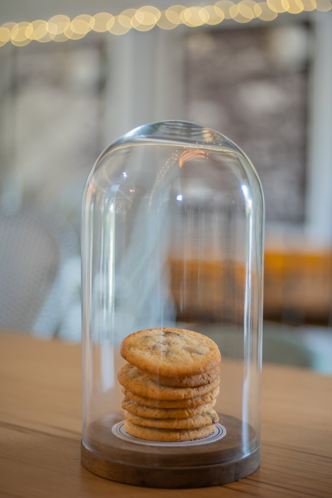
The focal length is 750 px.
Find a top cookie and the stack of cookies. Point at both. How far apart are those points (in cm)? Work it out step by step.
Top cookie: at (170, 352), depth: about 58.8 cm
Stack of cookies: at (169, 384), depth: about 56.8 cm
Gap across the image: about 2.1 cm
Depth gap = 58.8 - 56.8 = 2.0 cm
Distance = sqrt(gap across the image^2 + depth gap^2) = sqrt(2.1^2 + 2.0^2) = 2.9 cm
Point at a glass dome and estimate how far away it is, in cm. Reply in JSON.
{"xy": [168, 288], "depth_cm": 68.5}
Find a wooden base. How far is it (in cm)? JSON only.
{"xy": [170, 458], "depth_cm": 54.5}
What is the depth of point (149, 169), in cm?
65.3
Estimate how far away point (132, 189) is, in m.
0.66
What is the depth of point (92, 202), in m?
0.67
